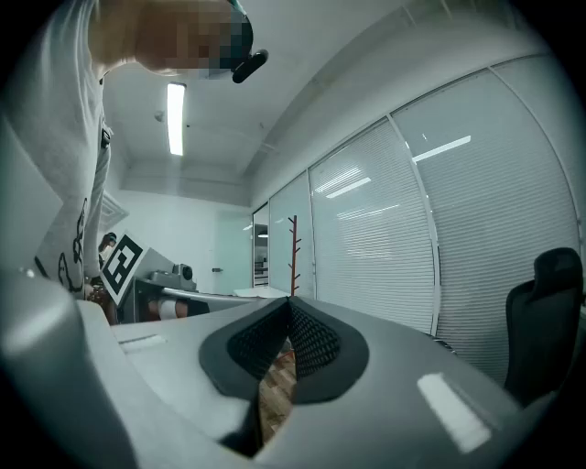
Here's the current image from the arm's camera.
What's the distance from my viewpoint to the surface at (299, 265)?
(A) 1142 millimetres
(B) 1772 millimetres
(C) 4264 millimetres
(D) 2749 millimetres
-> (B) 1772 millimetres
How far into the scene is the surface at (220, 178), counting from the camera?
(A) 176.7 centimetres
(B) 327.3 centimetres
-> (B) 327.3 centimetres
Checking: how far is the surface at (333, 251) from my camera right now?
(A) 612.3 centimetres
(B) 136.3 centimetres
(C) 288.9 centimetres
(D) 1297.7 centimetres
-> (B) 136.3 centimetres
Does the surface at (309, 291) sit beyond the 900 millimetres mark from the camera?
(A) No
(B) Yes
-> (B) Yes
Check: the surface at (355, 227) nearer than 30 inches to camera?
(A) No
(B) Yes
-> (A) No
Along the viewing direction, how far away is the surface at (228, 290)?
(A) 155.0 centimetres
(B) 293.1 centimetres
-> (B) 293.1 centimetres
